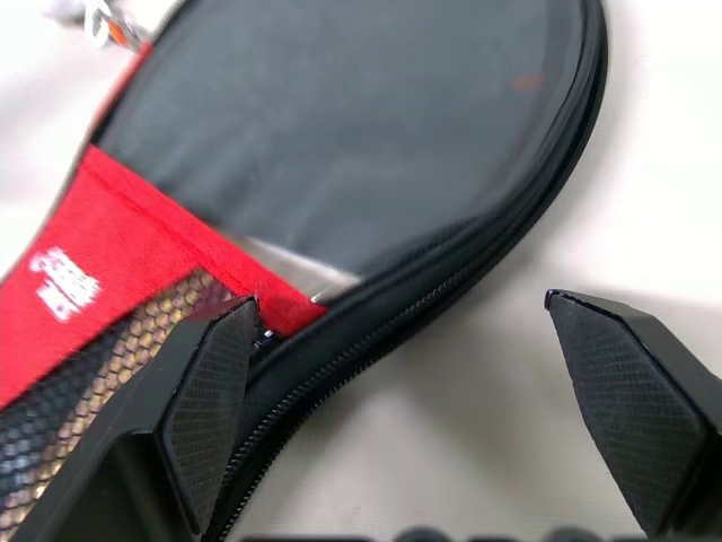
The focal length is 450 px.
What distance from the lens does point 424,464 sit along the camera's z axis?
0.363 ft

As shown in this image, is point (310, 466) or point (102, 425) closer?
point (102, 425)

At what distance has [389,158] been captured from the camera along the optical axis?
137mm

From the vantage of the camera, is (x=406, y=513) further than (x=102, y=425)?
Yes

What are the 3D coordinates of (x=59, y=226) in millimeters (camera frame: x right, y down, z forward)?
(-107, -16, 160)

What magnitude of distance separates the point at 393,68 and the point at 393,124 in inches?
0.98

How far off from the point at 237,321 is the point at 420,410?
0.177 ft

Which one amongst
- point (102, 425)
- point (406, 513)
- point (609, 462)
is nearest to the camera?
point (102, 425)

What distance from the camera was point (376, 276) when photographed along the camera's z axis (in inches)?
4.62

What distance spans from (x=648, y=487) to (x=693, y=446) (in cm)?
1.4

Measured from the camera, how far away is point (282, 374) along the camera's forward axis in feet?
0.35

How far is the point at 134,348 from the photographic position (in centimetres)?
13.1

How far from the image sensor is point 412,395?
116 millimetres

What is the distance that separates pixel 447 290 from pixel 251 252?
0.206 feet

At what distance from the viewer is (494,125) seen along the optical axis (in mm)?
129

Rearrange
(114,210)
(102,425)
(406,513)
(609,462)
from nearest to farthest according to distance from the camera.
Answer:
(102,425)
(609,462)
(406,513)
(114,210)

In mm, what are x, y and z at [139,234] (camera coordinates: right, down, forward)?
(-71, -12, 147)

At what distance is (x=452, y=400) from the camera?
113mm

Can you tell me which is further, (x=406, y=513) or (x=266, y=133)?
(x=266, y=133)

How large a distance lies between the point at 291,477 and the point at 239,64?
0.504 feet

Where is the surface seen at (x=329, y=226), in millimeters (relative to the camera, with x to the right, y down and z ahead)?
(-8, -13, 134)

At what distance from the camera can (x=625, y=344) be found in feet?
0.25

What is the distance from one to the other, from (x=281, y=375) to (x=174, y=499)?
4.7 centimetres
